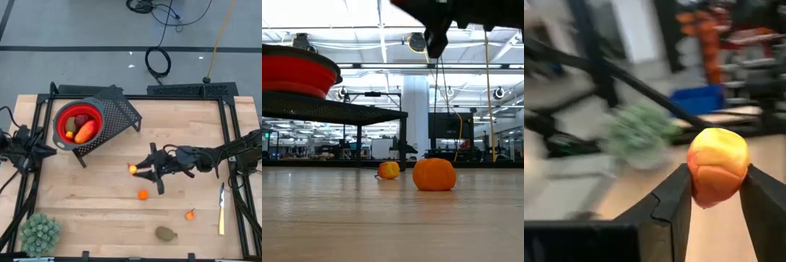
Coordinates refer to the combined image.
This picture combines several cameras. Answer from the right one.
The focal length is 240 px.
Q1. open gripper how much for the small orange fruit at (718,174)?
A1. That'd be about 2.5 centimeters.

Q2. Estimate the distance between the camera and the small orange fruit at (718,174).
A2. That's 9.0 centimeters.

